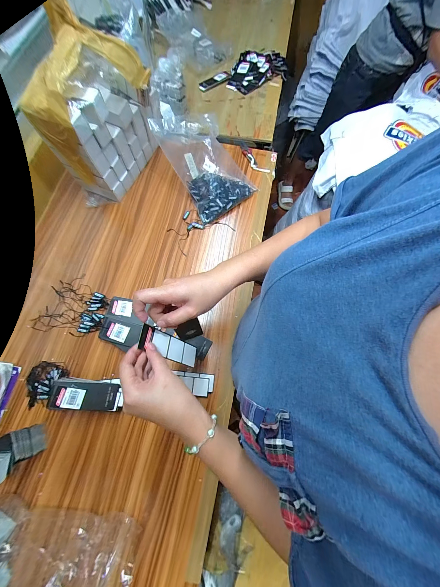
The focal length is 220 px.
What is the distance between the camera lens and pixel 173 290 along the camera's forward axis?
26.8cm

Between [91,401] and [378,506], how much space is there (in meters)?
0.465

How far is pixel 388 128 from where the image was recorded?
0.700 meters

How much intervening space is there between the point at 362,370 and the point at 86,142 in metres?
0.612

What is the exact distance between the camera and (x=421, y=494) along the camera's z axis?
101mm

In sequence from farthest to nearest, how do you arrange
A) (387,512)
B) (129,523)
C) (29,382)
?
1. (29,382)
2. (129,523)
3. (387,512)

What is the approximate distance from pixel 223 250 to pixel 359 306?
17.25 inches

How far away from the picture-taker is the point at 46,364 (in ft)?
1.579

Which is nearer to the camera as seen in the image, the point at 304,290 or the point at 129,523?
the point at 304,290

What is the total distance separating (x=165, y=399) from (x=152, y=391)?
1.8 centimetres

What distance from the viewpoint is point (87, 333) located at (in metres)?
0.505

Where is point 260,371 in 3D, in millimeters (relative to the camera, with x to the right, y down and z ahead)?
(39, 75, 207)

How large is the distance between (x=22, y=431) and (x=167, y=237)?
0.506m

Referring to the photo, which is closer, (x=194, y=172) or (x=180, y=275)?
(x=180, y=275)

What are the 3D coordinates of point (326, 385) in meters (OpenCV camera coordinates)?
(0.078, 0.068, 0.158)

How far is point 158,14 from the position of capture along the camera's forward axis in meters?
0.779

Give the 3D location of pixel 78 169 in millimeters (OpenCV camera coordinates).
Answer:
(-350, -305, 530)

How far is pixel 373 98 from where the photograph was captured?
1027 mm

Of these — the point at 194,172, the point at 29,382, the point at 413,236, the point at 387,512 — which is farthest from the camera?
the point at 194,172

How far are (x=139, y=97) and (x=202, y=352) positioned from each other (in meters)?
0.630

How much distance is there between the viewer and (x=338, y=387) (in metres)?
0.152

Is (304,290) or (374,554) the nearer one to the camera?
(374,554)

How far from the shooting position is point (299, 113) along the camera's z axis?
143.3 centimetres
